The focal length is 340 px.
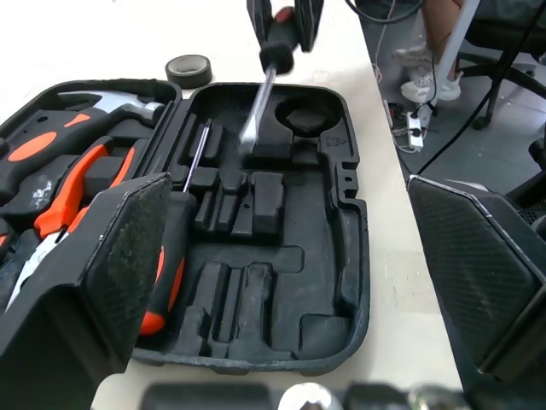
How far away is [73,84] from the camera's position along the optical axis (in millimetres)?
308

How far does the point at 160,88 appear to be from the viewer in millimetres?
311

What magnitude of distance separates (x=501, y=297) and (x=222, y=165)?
0.226 m

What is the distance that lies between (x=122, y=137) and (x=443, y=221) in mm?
263

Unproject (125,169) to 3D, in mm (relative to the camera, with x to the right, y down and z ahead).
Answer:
(-104, -26, 239)

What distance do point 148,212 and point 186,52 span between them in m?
0.421

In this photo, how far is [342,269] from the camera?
0.632 ft

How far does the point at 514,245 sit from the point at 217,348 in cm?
15.0

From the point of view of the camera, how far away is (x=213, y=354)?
17.3 cm

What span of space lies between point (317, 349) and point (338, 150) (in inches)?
5.59

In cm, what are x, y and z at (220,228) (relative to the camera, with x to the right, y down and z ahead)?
(-3.4, 1.5, 22.0)

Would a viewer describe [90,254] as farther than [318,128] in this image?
No

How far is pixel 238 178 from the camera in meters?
0.237

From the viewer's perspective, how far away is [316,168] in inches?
10.42

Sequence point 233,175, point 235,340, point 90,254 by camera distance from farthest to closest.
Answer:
point 233,175
point 235,340
point 90,254

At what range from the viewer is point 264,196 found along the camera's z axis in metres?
0.229

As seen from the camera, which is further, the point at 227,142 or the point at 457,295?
the point at 227,142

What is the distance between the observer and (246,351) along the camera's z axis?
0.554 feet

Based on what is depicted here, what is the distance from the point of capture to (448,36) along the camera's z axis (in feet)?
4.266

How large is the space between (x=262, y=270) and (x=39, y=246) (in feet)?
0.444

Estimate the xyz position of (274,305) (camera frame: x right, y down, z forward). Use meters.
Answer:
(0.001, 0.058, 0.198)

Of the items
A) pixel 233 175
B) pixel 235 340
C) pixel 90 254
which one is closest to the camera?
pixel 90 254
